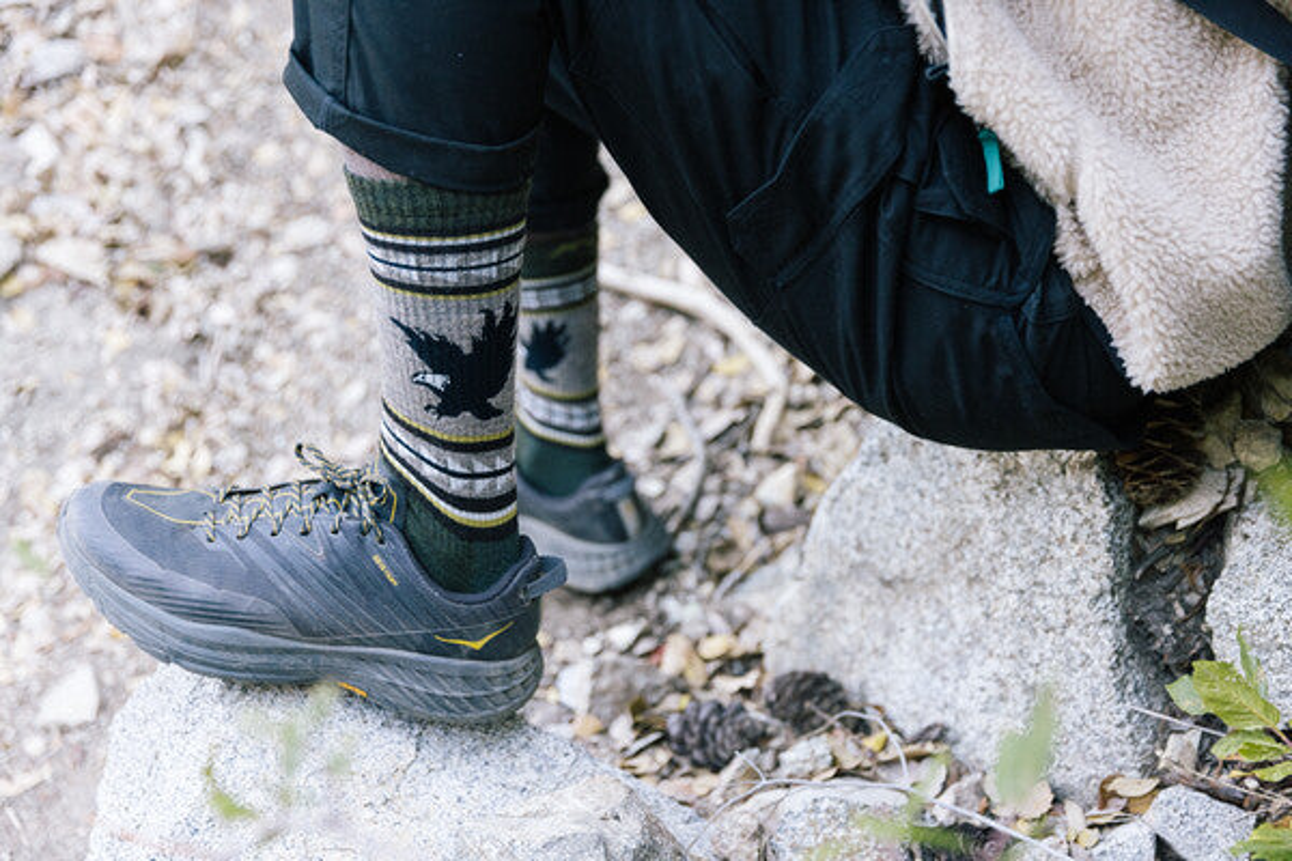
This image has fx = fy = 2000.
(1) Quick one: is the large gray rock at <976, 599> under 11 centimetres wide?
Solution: no
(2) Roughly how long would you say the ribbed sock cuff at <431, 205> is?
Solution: about 10 centimetres
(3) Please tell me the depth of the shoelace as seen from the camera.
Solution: about 127 centimetres
